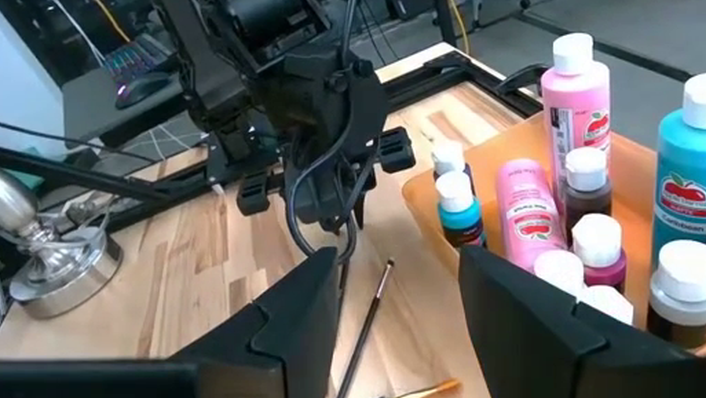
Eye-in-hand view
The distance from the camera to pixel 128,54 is 121 centimetres.
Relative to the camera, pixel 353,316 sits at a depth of 41 centimetres.
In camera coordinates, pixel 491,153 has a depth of 43 centimetres.
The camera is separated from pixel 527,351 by 7 centimetres.
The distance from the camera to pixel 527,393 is 7 centimetres.
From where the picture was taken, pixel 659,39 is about 210 centimetres away.
